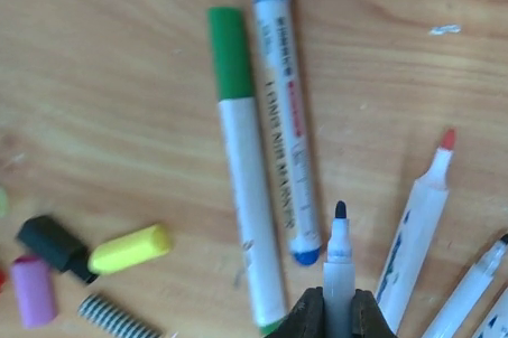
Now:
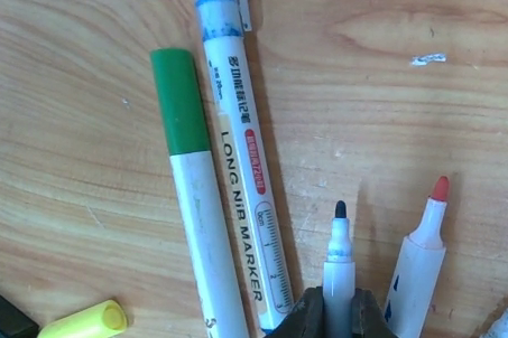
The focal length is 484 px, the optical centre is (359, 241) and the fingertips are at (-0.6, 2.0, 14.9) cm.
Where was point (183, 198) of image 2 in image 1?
[227, 139]
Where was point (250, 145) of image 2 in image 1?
[291, 95]
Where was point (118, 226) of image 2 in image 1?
[166, 161]
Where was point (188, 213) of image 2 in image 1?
[231, 152]
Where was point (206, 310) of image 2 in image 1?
[243, 236]
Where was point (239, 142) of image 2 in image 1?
[282, 92]
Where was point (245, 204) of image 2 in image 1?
[283, 145]
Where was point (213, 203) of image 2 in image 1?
[253, 144]
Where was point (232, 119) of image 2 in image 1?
[277, 71]
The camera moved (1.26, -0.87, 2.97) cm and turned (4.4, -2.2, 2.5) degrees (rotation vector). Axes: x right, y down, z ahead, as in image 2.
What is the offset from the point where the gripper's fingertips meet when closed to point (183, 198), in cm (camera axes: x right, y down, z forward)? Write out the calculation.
Same point in image 1: (227, 139)
Lens distortion: small
Corrected for the turn = (227, 139) rotated by (-4.4, 2.2, -2.5) degrees = (245, 183)
Shift in x = 245 − 183 = 62 px
Pixels from centre = 245 − 359 = -114 px
Depth = (focal length × move right − pixels from centre × move ahead) ÷ shift = (484 × 1.26 − (-114) × 2.97) ÷ 62 = (609.84 − (-338.58)) ÷ 62 = 948.42 ÷ 62 = 15.3 cm
Right of the camera = (x − centre x) × depth ÷ focal length = (183 − 359) × 15.3 ÷ 484 = -5.6 cm
Down from the camera = (y − centre y) × depth ÷ focal length = (198 − 241) × 15.3 ÷ 484 = -1.4 cm
Offset = (right, down, depth) − fingertips = (-5.6, -1.4, 15.3) − (-0.6, 2.0, 14.9) = (-5.0, -3.4, 0.4) cm
Between the fingers? no
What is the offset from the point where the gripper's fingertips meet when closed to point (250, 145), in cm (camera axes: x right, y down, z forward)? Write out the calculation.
Same point in image 1: (291, 95)
Lens distortion: small
Corrected for the turn = (291, 95) rotated by (-4.4, 2.2, -2.5) degrees = (306, 138)
Shift in x = 306 − 250 = 56 px
Pixels from centre = 306 − 359 = -53 px
Depth = (focal length × move right − pixels from centre × move ahead) ÷ shift = (484 × 1.26 − (-53) × 2.97) ÷ 56 = (609.84 − (-157.41)) ÷ 56 = 767.25 ÷ 56 = 13.7 cm
Right of the camera = (x − centre x) × depth ÷ focal length = (250 − 359) × 13.7 ÷ 484 = -3.1 cm
Down from the camera = (y − centre y) × depth ÷ focal length = (145 − 241) × 13.7 ÷ 484 = -2.7 cm
Offset = (right, down, depth) − fingertips = (-3.1, -2.7, 13.7) − (-0.6, 2.0, 14.9) = (-2.5, -4.7, -1.2) cm
Between the fingers? no
